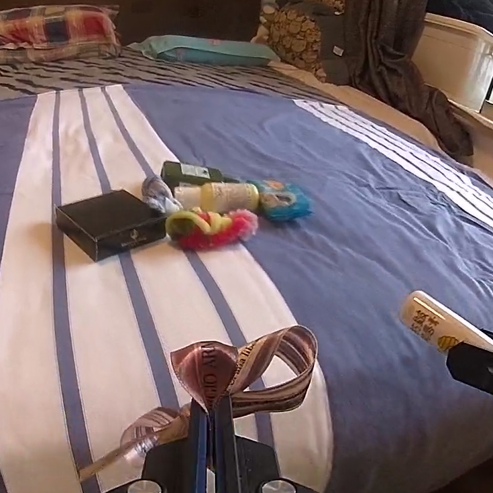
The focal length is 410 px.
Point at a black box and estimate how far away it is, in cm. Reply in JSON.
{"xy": [112, 223], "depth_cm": 32.0}
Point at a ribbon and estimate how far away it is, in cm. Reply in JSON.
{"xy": [209, 369], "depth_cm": 12.1}
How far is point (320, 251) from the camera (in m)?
0.361
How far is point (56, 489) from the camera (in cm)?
20.1
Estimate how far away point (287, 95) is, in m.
1.120
